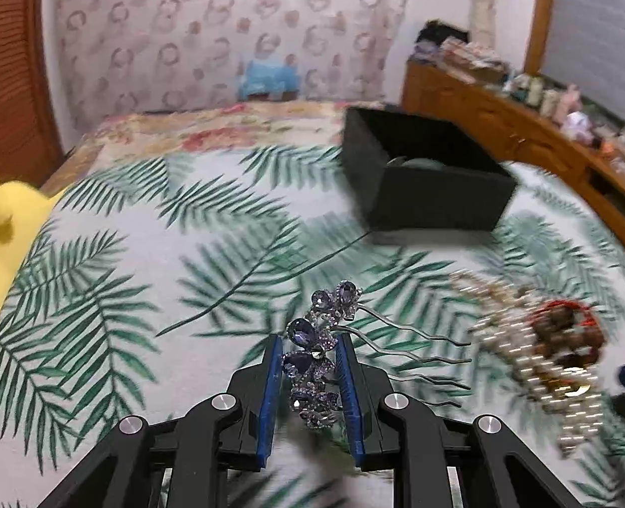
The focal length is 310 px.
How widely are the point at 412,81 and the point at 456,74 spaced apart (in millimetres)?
474

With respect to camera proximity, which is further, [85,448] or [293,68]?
[293,68]

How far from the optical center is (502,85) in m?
1.377

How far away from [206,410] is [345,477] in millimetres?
80

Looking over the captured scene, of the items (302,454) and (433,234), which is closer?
(302,454)

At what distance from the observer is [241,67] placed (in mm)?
1694

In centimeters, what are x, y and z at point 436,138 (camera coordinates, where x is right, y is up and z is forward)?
(13.7, 12.8, 30.5)

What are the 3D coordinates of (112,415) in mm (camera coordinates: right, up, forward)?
(-101, -80, 115)

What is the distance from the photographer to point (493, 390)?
142mm

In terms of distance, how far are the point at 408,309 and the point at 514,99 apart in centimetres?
180.5

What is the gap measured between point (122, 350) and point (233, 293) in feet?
0.247

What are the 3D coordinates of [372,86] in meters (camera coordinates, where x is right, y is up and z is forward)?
(0.427, 1.196, 1.946)

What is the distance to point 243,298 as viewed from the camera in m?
0.177

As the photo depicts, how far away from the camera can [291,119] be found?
118.5 cm

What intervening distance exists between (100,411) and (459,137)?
37.9 cm

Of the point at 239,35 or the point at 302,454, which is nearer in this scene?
the point at 302,454

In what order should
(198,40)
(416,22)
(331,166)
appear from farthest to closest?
(416,22) → (198,40) → (331,166)

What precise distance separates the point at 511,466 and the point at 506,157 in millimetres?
1618

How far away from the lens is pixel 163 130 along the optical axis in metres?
1.071

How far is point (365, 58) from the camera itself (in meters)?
1.792

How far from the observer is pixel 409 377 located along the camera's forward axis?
0.485 ft

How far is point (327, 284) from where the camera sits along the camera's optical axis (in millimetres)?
189

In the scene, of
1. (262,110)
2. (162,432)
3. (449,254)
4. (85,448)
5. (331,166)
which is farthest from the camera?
(262,110)
